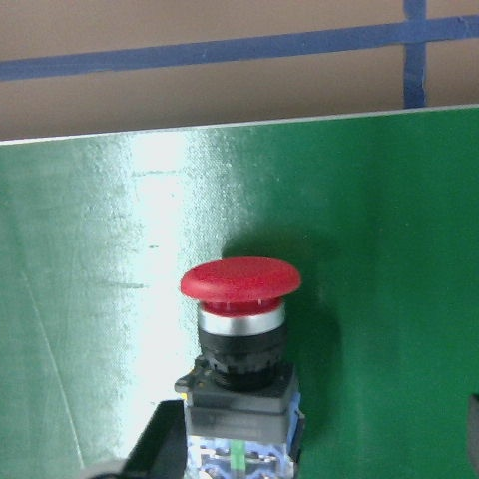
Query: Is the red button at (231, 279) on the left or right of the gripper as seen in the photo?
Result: Relative to my fingers, the red button at (231, 279) is on my left.
